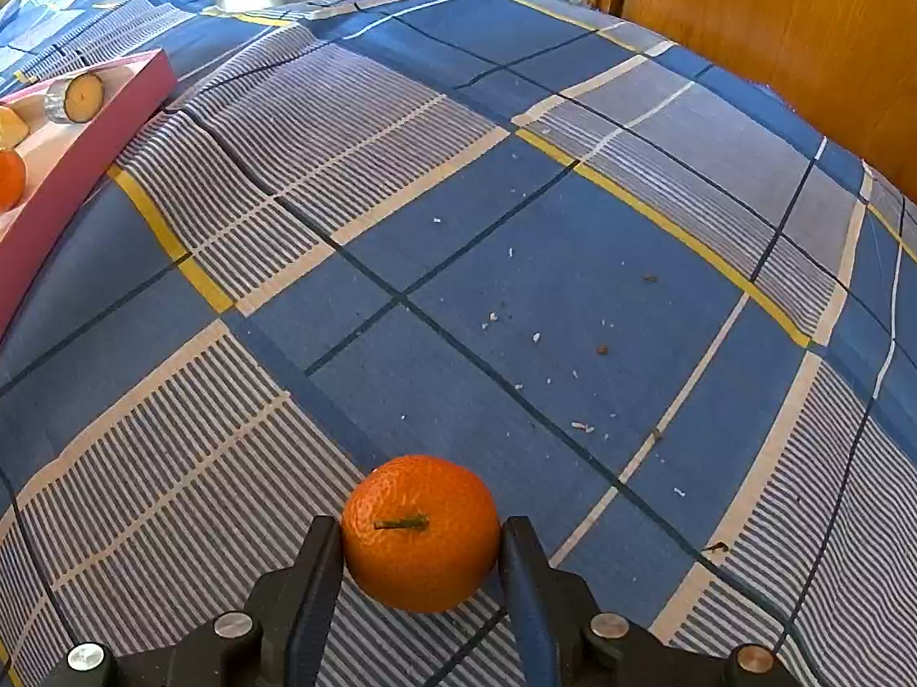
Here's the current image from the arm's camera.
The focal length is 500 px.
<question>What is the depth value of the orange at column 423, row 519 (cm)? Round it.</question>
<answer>11 centimetres</answer>
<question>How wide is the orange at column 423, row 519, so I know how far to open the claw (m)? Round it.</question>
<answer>0.04 metres</answer>
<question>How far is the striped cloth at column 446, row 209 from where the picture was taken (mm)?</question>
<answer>195 millimetres</answer>
